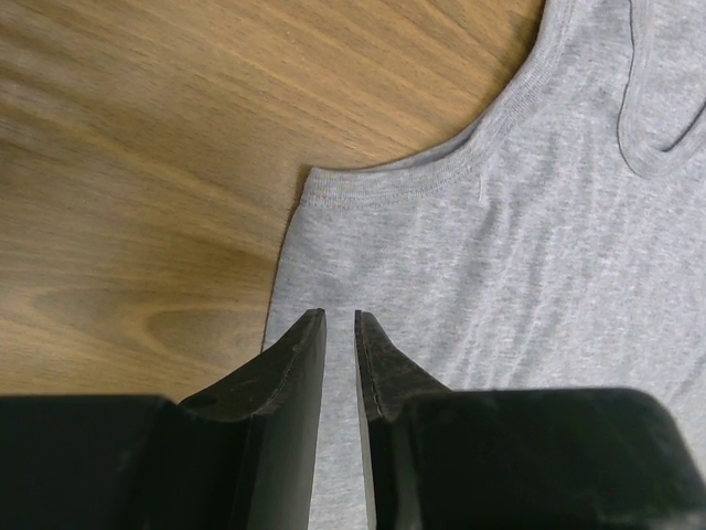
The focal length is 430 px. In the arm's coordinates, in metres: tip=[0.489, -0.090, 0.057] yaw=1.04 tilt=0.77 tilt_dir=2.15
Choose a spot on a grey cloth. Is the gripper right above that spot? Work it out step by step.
Grey cloth: at (525, 254)
Spot straight below the gripper: (309, 294)
Error right in the picture ≈ 0.115 m
Error up in the picture ≈ 0.008 m
Picture right, in the arm's axes = (cos(yaw), sin(yaw)) = (cos(1.04), sin(1.04)) = (0.506, 0.862)
Picture up, in the arm's axes = (-sin(yaw), cos(yaw)) = (-0.862, 0.506)
Move = error right * picture right + error up * picture up = 0.115 * (0.506, 0.862) + 0.008 * (-0.862, 0.506) = (0.051, 0.103) m
New position = tip + move = (0.489, -0.090) + (0.051, 0.103) = (0.540, 0.013) m
Length of the move = sqrt(0.051^2 + 0.103^2) = 0.115 m
Lined up (within 0.02 m)? 0.115 >= 0.02, so no
